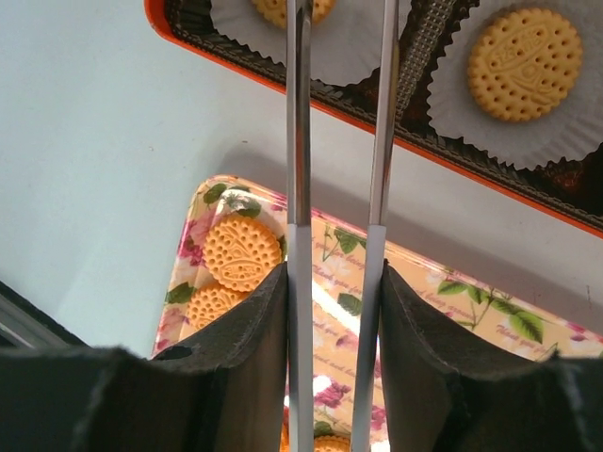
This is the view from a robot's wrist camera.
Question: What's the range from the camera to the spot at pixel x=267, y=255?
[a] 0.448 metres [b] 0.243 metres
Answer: b

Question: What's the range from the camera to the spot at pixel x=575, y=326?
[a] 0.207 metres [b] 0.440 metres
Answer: a

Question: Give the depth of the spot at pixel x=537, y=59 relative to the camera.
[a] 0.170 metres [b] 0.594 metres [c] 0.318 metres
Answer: a

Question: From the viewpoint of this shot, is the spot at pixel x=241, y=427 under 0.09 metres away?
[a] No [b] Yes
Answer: b

